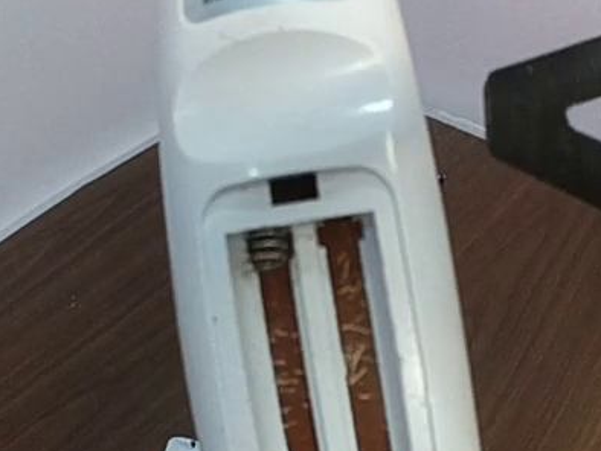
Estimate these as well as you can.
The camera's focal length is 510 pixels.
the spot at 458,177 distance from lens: 54.1 centimetres.
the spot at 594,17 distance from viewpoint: 48.1 centimetres.
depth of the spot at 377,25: 7.1 centimetres.
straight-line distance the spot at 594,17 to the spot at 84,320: 60.8 centimetres.
